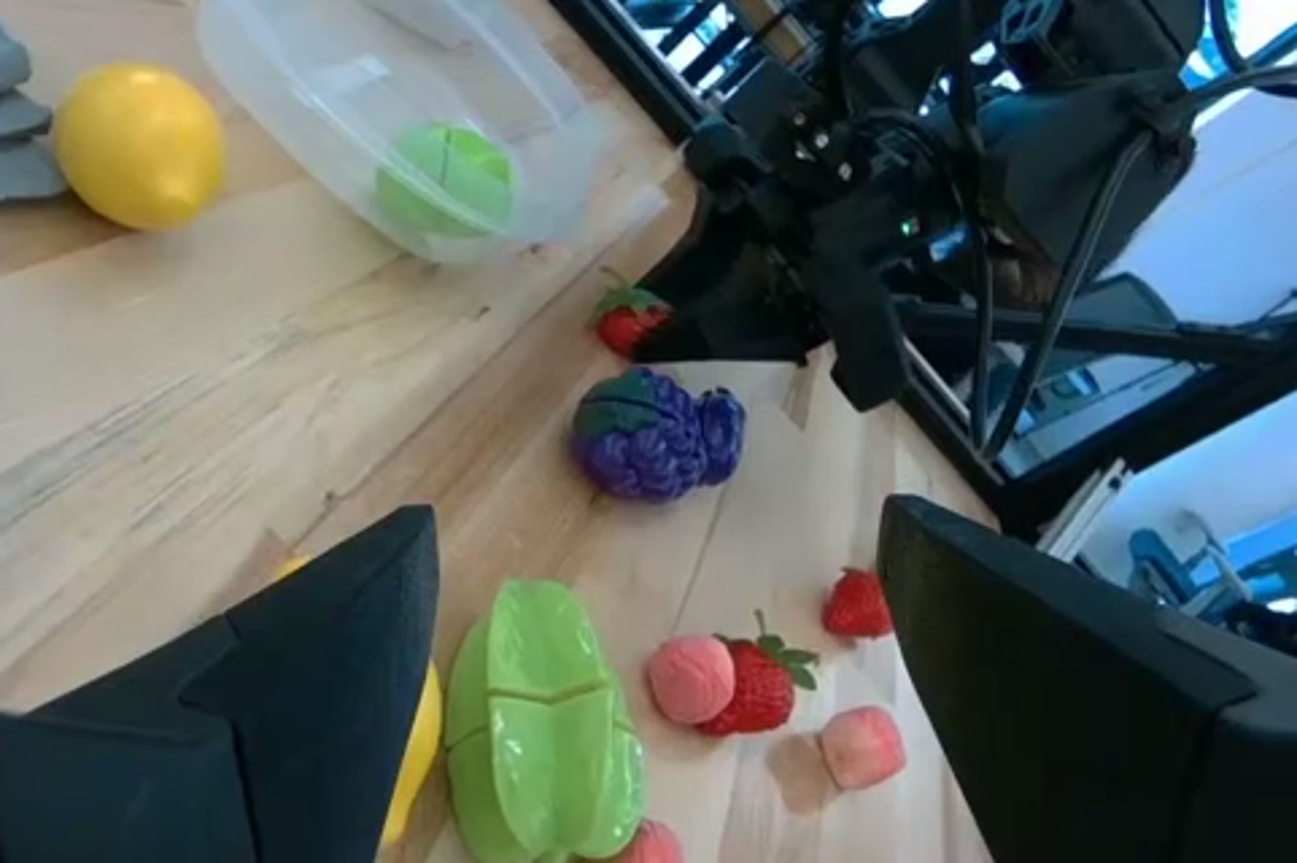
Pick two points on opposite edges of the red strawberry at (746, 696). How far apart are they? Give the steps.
True span ≈ 4.0 cm
Edge pixels: (716, 736), (786, 647)
Span in the image = √((786 − 716)² + (736 − 647)²) = 113 px
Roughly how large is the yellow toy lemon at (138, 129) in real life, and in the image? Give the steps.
True span ≈ 4.4 cm
Edge pixels: (138, 63), (138, 227)
Span in the image = 227 − 63 = 164 px
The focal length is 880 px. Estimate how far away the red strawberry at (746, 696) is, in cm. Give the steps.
Distance from the camera = focal length × true span ÷ span in the image = 880 × 4.0 ÷ 113 = 31.2 cm
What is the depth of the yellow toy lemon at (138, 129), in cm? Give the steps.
Distance from the camera = focal length × true span ÷ span in the image = 880 × 4.4 ÷ 164 = 23.6 cm
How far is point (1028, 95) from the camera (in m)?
0.34
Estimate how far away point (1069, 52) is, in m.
0.37
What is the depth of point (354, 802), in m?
0.08
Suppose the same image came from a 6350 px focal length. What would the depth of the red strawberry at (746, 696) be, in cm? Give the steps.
Distance from the camera = focal length × true span ÷ span in the image = 6350 × 4.0 ÷ 113 = 224.8 cm
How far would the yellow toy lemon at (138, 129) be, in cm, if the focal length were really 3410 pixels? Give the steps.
Distance from the camera = focal length × true span ÷ span in the image = 3410 × 4.4 ÷ 164 = 91.5 cm
